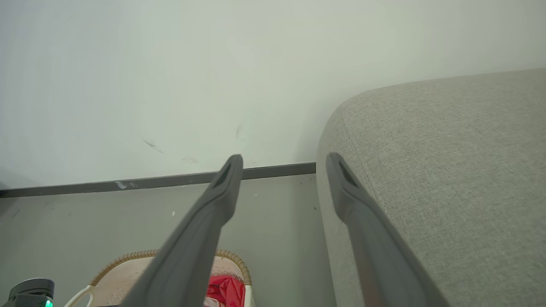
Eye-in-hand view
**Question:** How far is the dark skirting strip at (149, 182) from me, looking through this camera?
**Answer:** 0.691m

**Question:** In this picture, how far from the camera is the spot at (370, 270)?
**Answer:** 0.061m

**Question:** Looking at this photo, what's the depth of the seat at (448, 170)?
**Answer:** 0.175m

